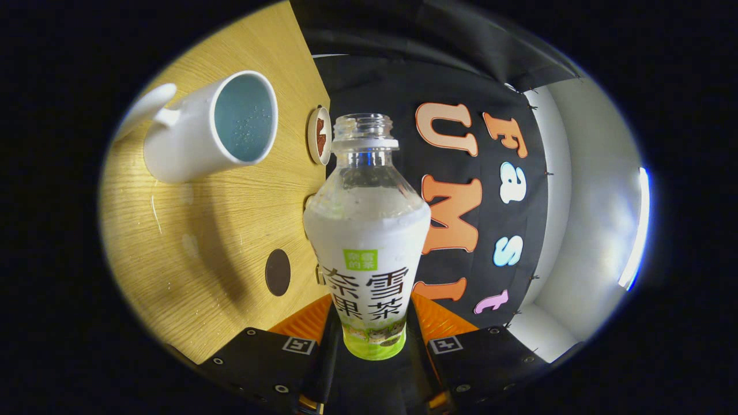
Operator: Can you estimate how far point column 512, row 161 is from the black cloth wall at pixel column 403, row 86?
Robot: From the black cloth wall at pixel column 403, row 86 to point column 512, row 161 it is 74.6 centimetres.
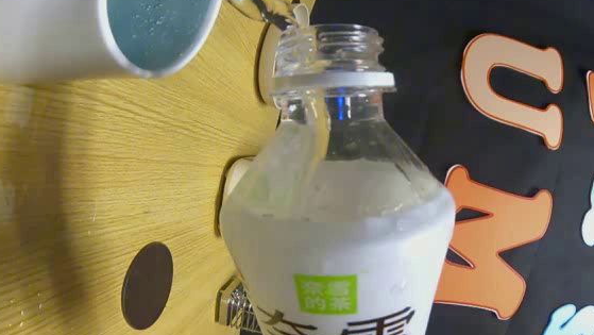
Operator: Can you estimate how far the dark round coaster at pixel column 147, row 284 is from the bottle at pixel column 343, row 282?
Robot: From the bottle at pixel column 343, row 282 to the dark round coaster at pixel column 147, row 284 it is 39.0 centimetres.
